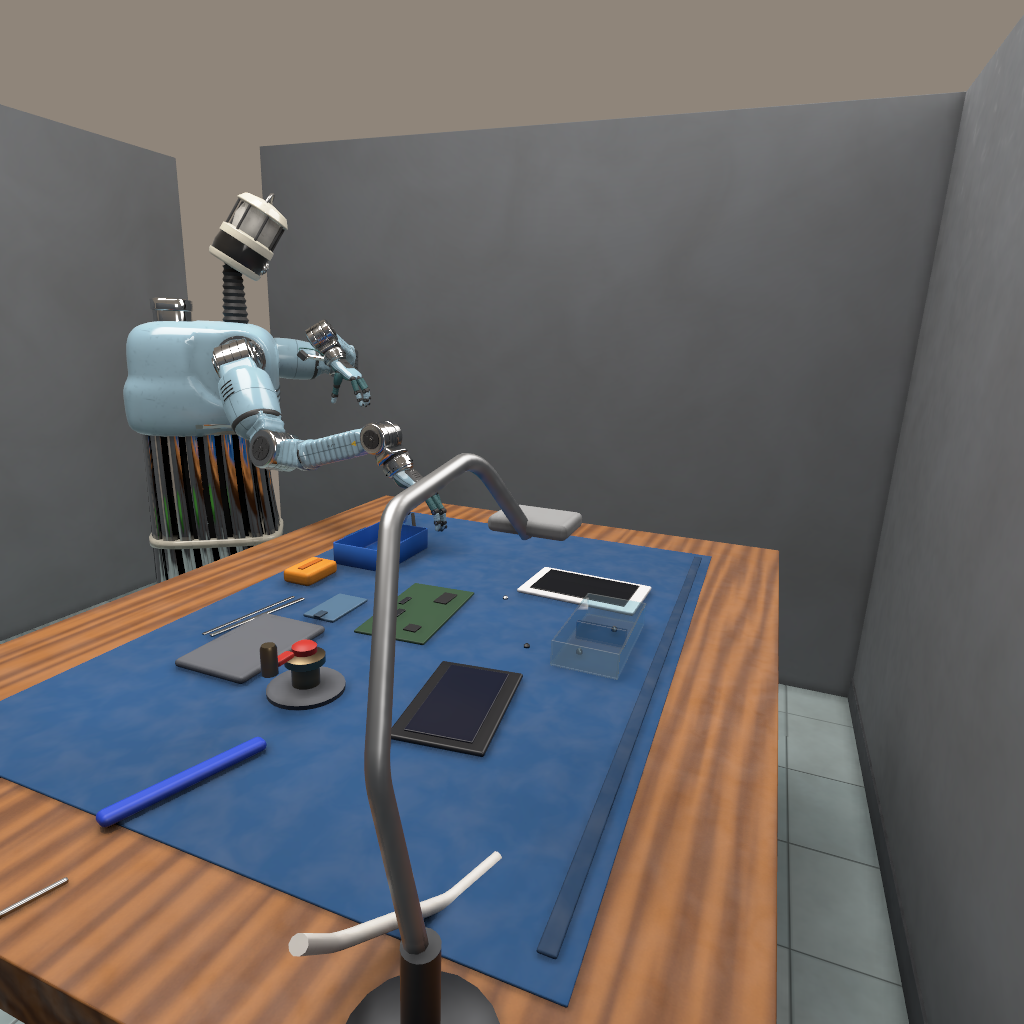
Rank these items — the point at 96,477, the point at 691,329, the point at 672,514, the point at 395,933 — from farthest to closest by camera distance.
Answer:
1. the point at 96,477
2. the point at 672,514
3. the point at 691,329
4. the point at 395,933

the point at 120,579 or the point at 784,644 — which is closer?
the point at 784,644

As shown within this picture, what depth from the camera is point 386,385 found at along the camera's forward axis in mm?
2726

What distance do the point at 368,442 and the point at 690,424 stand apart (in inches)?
52.28

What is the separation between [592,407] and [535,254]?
58.6cm

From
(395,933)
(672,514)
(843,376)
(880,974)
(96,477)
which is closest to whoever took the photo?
(395,933)

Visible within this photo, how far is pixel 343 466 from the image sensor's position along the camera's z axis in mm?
2900

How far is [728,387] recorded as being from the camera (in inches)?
88.17

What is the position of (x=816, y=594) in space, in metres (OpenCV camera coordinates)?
(1.060, 0.287, 2.290)

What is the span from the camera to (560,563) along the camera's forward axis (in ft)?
4.519

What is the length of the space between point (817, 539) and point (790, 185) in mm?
1139

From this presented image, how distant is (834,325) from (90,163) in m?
2.832

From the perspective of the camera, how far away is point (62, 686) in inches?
33.46

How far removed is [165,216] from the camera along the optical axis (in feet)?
9.586

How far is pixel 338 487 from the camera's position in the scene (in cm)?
293.6

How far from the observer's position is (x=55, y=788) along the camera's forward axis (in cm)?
66.6

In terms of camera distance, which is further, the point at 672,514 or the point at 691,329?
the point at 672,514

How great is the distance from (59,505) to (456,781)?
8.675ft

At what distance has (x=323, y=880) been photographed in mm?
568

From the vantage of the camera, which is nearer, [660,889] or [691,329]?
[660,889]

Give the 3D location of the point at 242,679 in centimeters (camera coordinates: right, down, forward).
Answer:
(-35.5, 22.1, 86.7)

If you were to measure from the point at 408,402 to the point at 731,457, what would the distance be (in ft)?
4.222

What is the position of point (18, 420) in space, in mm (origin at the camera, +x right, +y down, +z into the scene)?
(-1845, -342, 2461)
